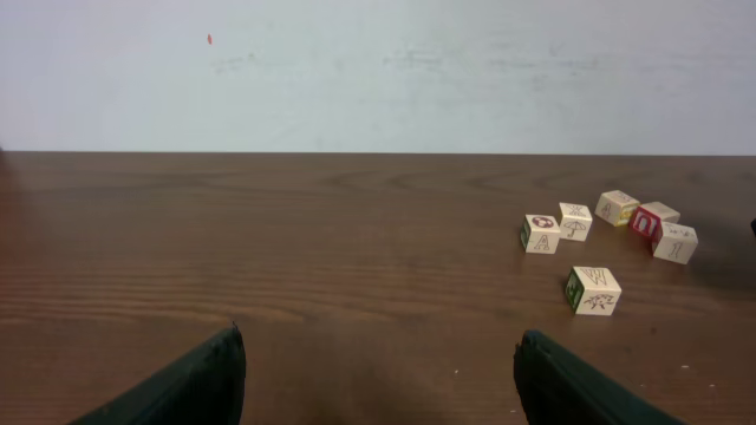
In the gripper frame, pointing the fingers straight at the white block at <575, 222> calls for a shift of 21.0 cm to the right and 11.8 cm down.
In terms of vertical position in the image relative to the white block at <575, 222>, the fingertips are further down.
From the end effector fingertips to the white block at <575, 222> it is 38.1 cm.
